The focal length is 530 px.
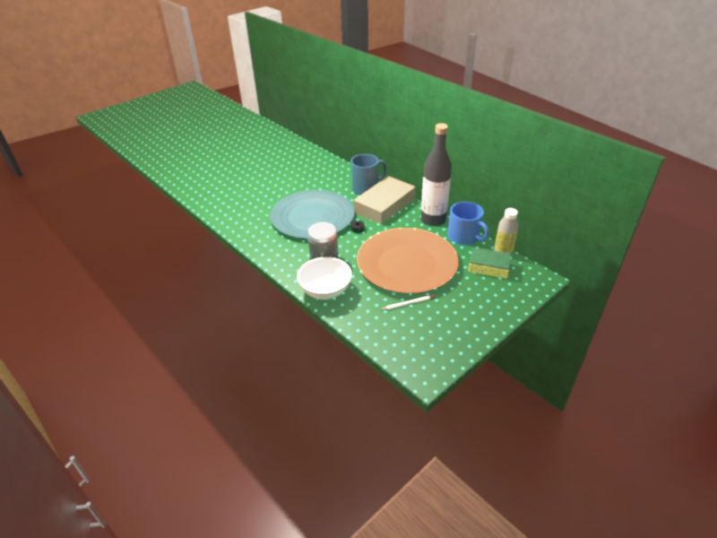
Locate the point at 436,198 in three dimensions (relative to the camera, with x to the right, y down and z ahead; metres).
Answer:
(0.221, -0.201, 1.511)

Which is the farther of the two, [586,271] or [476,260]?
[586,271]

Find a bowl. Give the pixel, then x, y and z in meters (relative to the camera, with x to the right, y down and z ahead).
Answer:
(324, 278), at (-0.089, 0.025, 1.398)

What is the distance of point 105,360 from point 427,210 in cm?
168.0

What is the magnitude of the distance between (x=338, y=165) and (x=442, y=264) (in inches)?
24.74

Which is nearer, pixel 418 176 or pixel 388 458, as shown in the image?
pixel 388 458

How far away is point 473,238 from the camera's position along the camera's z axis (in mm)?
1496

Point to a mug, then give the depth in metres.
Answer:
(365, 174), 1.652 metres

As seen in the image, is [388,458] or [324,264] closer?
[324,264]

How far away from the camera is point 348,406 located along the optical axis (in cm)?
217.0

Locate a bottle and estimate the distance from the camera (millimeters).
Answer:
(507,232), 1404 millimeters

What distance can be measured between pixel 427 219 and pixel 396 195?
128mm

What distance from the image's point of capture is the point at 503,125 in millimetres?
1710

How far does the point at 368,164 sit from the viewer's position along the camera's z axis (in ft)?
5.644

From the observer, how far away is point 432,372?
3.823 ft

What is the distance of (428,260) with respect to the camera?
1450mm

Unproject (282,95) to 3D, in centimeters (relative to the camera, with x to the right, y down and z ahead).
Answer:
(-37.0, -84.7, 258.7)

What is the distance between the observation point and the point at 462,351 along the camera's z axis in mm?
1210

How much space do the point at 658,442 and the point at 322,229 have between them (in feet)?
5.195

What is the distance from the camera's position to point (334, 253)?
1.417 metres
